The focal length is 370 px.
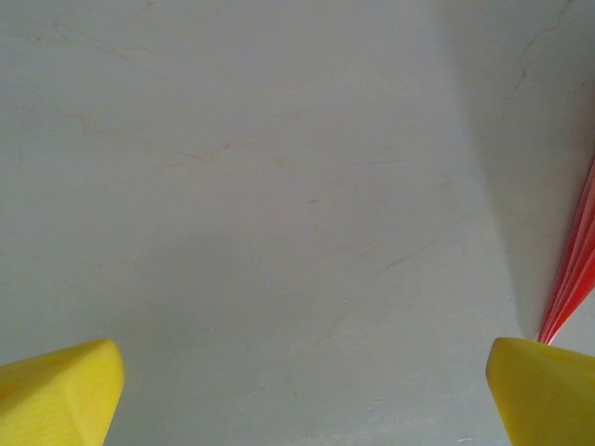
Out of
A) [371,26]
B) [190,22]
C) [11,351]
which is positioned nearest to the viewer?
[11,351]

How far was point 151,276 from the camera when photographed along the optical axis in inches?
5.43

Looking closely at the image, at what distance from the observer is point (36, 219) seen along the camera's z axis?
129 mm

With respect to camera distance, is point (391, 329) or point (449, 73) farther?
point (449, 73)

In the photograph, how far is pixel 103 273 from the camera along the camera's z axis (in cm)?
13.4

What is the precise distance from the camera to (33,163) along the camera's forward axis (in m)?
0.130

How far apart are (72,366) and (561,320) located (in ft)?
0.713

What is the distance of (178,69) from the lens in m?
0.148

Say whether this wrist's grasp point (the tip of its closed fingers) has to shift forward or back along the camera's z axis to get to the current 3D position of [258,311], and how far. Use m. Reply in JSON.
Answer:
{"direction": "forward", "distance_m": 0.054}

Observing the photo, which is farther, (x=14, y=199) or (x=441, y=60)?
(x=441, y=60)

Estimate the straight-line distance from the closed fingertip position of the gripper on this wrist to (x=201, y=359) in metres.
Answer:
0.063

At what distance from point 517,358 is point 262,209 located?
0.334ft

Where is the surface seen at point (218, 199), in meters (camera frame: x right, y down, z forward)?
(-0.032, -0.009, 0.147)

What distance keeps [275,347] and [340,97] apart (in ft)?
0.371

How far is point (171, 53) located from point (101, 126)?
0.041 meters

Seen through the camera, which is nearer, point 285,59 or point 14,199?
point 14,199

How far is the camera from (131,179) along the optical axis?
13.9 cm

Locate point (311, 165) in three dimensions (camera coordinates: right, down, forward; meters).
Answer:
(0.006, -0.025, 0.160)

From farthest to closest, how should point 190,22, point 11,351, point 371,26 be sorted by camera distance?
point 371,26 → point 190,22 → point 11,351

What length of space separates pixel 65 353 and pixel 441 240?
6.04 inches

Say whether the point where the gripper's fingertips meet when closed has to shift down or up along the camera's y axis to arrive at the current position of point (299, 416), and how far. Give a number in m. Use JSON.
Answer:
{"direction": "down", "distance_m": 0.044}

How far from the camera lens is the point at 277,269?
0.496 feet

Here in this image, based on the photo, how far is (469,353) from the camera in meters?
0.172

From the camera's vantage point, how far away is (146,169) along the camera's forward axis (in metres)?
0.141

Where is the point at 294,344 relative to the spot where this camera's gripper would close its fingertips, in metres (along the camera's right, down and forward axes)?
(-0.003, 0.015, 0.057)

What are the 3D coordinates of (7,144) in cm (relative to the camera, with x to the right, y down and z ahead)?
(-10.3, -2.8, 12.9)

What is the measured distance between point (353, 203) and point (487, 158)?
0.080 metres
